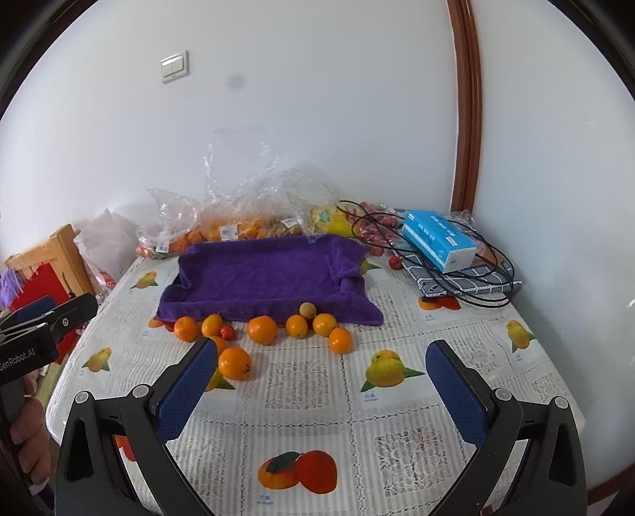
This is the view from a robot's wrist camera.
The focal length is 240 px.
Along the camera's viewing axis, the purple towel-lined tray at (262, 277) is 46.1 cm out.
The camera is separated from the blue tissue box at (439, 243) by 42.1 cm.
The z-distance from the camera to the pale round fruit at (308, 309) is 34.9 cm.
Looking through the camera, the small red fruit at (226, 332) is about 33.1 cm away.
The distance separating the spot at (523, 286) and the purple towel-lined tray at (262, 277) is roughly 57.7 cm.
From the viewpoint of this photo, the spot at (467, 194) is 60.6 cm away.
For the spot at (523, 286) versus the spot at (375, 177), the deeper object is the spot at (375, 177).
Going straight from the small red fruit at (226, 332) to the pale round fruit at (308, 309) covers 12.6 cm.
